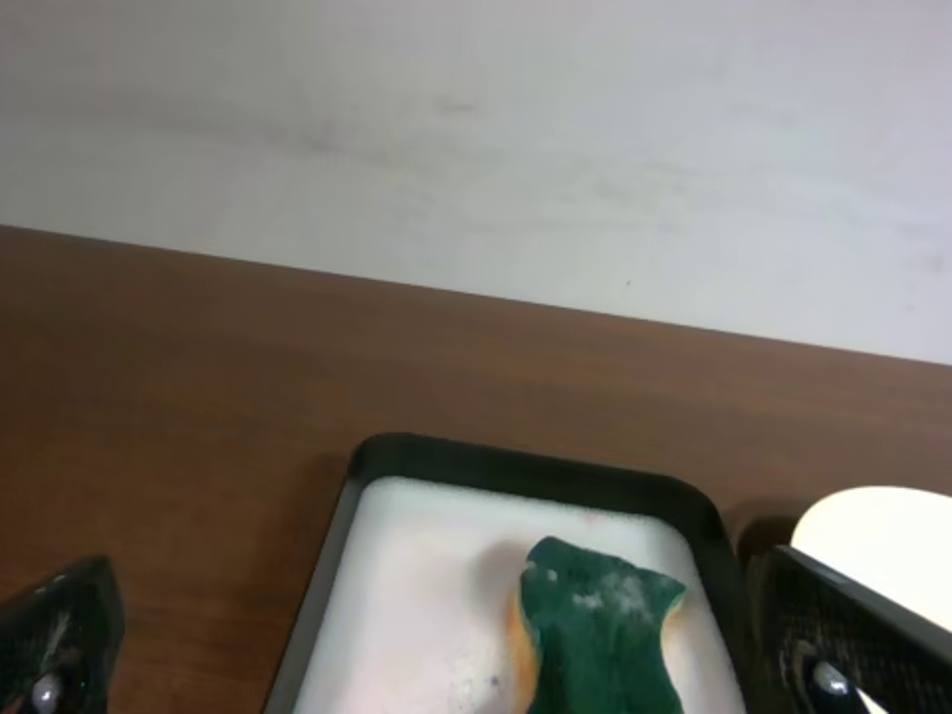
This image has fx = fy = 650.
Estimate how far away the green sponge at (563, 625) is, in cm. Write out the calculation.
Real span ≈ 6.1 cm
Edge pixels: (510, 625), (661, 625)
Apparent span = 661 - 510 = 151 px
Depth = focal length * real span / apparent span = 650 * 6.1 / 151 = 26.3 cm
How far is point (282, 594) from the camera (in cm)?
28.9
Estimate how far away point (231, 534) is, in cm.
31.6
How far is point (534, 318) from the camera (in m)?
0.565
